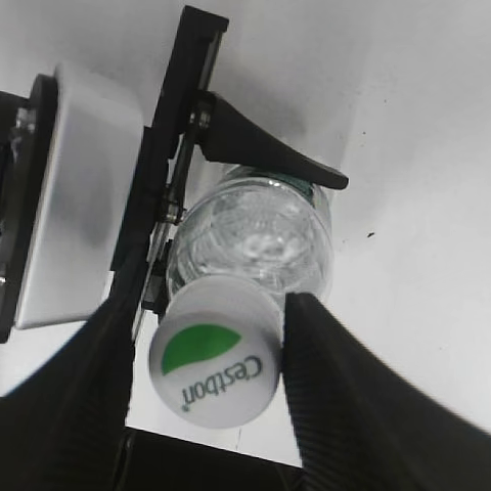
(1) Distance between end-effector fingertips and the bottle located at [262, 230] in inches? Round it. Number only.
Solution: 2
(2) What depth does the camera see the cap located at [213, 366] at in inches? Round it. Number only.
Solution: 4
